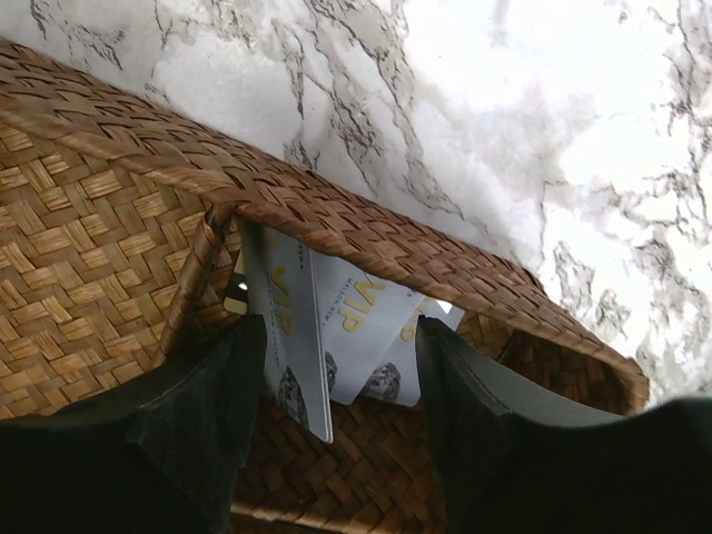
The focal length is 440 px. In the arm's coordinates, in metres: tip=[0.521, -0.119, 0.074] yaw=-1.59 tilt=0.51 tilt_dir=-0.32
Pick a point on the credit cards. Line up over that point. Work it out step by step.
Credit cards: at (356, 323)
Where the gripper would land: (328, 283)
Gap right in the image ≈ 0.011 m
Gap up in the image ≈ -0.020 m
Image right, in the arm's axes = (cos(yaw), sin(yaw)) = (cos(-1.59), sin(-1.59)) = (-0.019, -1.000)
Image up, in the arm's axes = (-sin(yaw), cos(yaw)) = (1.000, -0.019)
Move = gap right × image right + gap up × image up = 0.011 × (-0.019, -1.000) + (-0.020) × (1.000, -0.019) = (-0.020, -0.011) m
Goal = tip + move = (0.521, -0.119) + (-0.020, -0.011) = (0.501, -0.130) m
Length of the move = √((-0.020)² + (-0.011)²) = 0.023 m
Lined up already (within 0.02 m)? 0.023 ≥ 0.02, so no
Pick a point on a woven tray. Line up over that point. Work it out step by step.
Woven tray: at (100, 223)
Where the gripper would land: (328, 283)
Gap right in the image ≈ -0.091 m
Gap up in the image ≈ 0.026 m
Image right, in the arm's axes = (cos(yaw), sin(yaw)) = (cos(-1.59), sin(-1.59)) = (-0.019, -1.000)
Image up, in the arm's axes = (-sin(yaw), cos(yaw)) = (1.000, -0.019)
Move = gap right × image right + gap up × image up = -0.091 × (-0.019, -1.000) + 0.026 × (1.000, -0.019) = (0.028, 0.091) m
Goal = tip + move = (0.521, -0.119) + (0.028, 0.091) = (0.549, -0.028) m
Length of the move = √(0.028² + 0.091²) = 0.095 m
Lined up already (within 0.02 m)? 0.095 ≥ 0.02, so no
